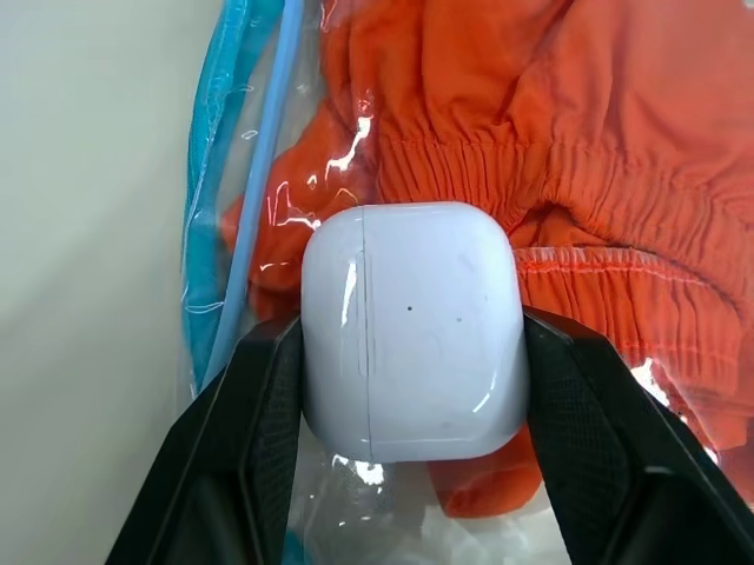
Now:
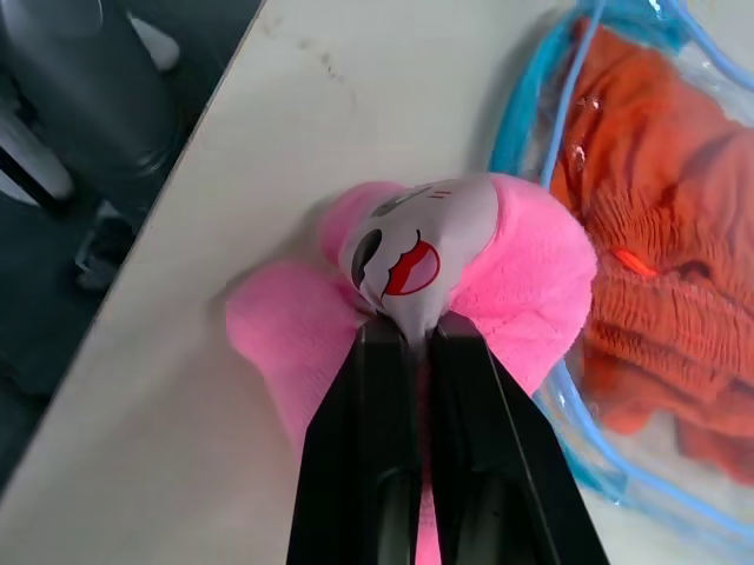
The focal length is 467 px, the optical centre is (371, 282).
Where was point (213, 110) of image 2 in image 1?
out of view
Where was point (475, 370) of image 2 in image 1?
on the gripper
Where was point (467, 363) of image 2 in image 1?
on the gripper
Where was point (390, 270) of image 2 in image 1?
out of view
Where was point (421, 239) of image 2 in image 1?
out of view
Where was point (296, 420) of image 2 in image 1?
out of view
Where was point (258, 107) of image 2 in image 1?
out of view
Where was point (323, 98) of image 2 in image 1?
out of view
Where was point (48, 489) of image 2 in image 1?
out of view
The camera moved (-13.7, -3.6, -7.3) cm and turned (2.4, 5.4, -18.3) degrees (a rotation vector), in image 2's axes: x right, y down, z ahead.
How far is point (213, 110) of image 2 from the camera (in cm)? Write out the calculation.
In image 1: out of view, so can't triangulate
Depth by eye ≈ 18.6 cm
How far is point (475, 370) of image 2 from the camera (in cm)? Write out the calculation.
In image 1: it moves with the camera, so can't triangulate
Depth by eye ≈ 7.2 cm
